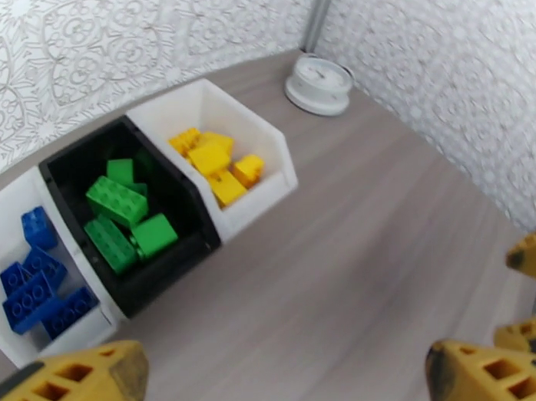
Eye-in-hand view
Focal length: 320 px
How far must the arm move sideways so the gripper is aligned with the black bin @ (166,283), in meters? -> 0.106 m left.
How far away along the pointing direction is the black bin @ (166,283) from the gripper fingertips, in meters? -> Approx. 0.155 m.
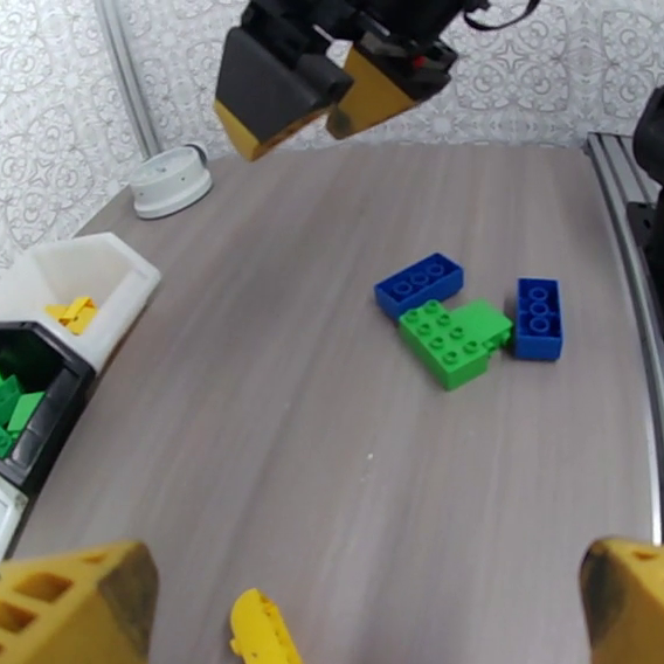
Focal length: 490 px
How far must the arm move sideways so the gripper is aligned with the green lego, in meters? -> 0.062 m right.
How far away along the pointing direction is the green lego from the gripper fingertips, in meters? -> Approx. 0.225 m.
